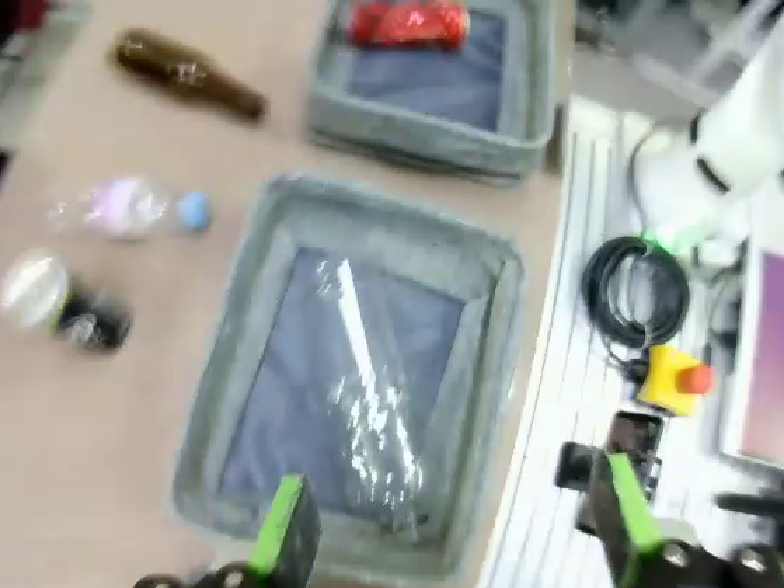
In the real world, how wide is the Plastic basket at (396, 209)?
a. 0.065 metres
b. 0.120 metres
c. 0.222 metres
c
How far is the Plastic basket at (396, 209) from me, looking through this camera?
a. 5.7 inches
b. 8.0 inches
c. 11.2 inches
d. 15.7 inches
d
